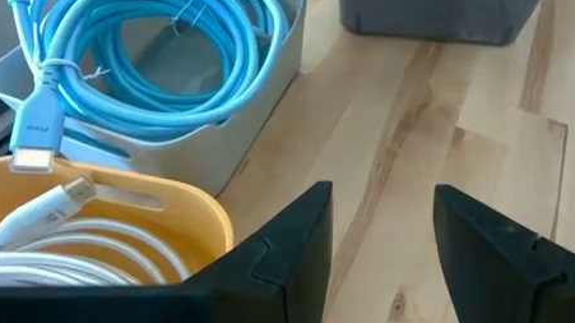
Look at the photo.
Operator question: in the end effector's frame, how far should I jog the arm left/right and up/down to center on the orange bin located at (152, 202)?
left: 110 millimeters / down: 52 millimeters
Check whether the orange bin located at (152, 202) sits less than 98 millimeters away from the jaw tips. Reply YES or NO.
NO
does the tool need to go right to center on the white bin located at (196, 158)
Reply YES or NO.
NO
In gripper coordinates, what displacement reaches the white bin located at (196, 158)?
left: 97 millimeters / down: 42 millimeters / forward: 122 millimeters
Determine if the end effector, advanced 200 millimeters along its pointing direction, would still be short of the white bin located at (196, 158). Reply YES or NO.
NO
